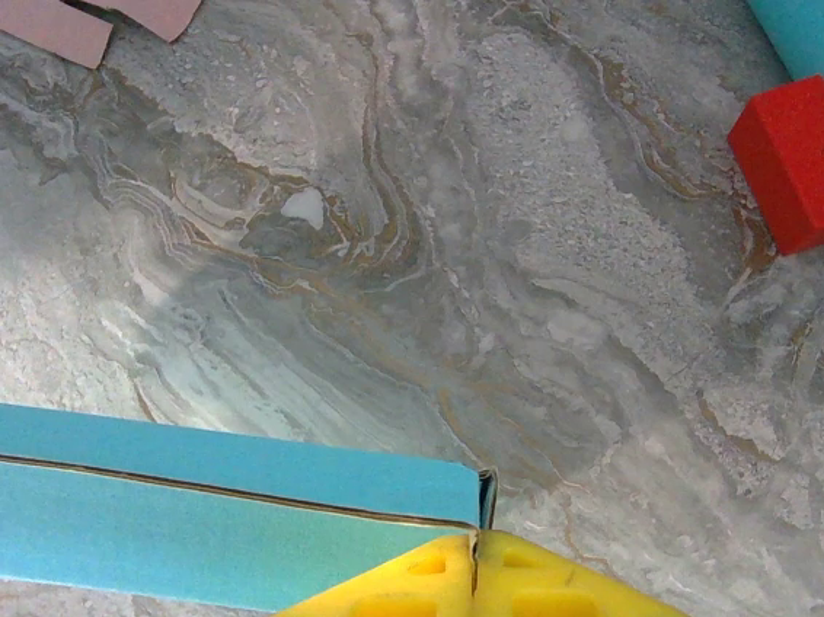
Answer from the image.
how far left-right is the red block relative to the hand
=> 12.9 centimetres to the right
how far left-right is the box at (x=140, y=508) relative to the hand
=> 5.6 centimetres to the left
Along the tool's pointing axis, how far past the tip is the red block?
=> about 14.8 centimetres
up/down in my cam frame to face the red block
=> up
